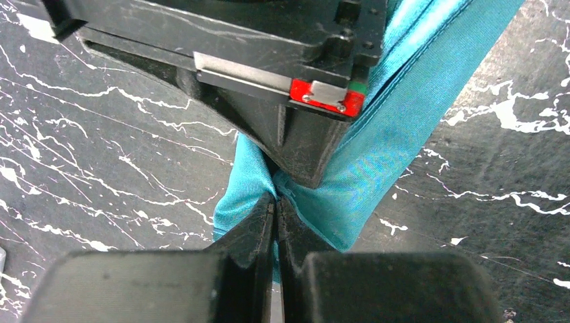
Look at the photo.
Prompt: Measured from the camera, is the spot at pixel 59,36 farther than the spot at pixel 498,147?
Response: No.

Prompt: Please report the distance between the lens and the spot at pixel 499,221. Tell me briefly.
Response: 6.0 inches or so.

Prompt: What's the z-distance of the spot at pixel 30,245 from the camera? Tell me briefly.
Response: About 11.4 inches from the camera.

Prompt: Work out whether the spot at pixel 319,128 or the spot at pixel 134,164 is the more distant one. Tell me briefly.
Response: Probably the spot at pixel 134,164.

Prompt: Distance of the spot at pixel 134,164 relative to the spot at pixel 257,120? Tell me briefly.
Response: approx 5.1 inches

Prompt: In this picture, how far from the camera is the spot at pixel 257,120? Tell me briefly.
Response: Approximately 5.1 inches.

Prompt: What's the distance between the spot at pixel 319,128 and the spot at pixel 499,221? Tell me briefly.
Response: Just about 4.5 inches.

